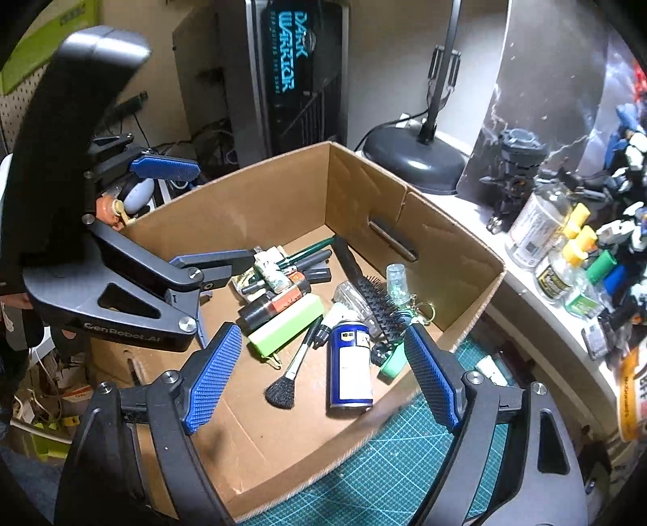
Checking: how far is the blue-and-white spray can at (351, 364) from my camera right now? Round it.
approximately 24 cm
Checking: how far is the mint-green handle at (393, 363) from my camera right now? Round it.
approximately 25 cm
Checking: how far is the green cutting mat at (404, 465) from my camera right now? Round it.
approximately 20 cm
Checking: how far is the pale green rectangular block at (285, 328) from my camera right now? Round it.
approximately 28 cm
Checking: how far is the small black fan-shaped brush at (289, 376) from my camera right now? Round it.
approximately 26 cm
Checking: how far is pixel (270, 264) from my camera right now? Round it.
approximately 31 cm
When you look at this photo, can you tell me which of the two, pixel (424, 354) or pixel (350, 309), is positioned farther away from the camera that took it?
pixel (350, 309)
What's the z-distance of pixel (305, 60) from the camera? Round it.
approximately 27 cm
